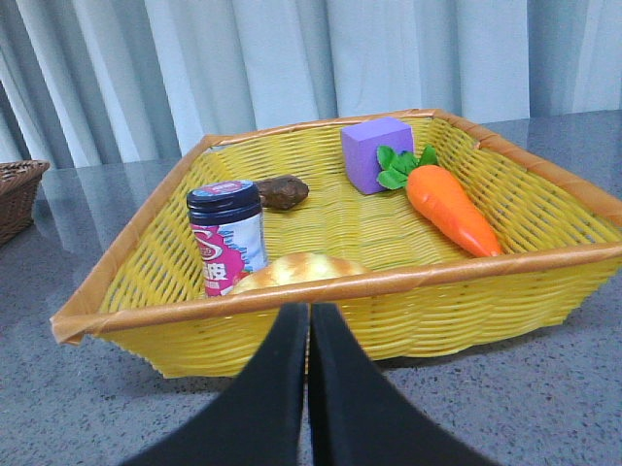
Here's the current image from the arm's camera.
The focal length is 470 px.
Of the pair the bread roll at pixel <296, 268> and the yellow basket at pixel <505, 262>, the one farther out is the bread roll.
Of the jar at pixel <227, 236> and the spot at <273, 49>, the camera is closer to the jar at pixel <227, 236>.
The distance between the camera and the spot at <55, 251> comes out to 46.5 centimeters.
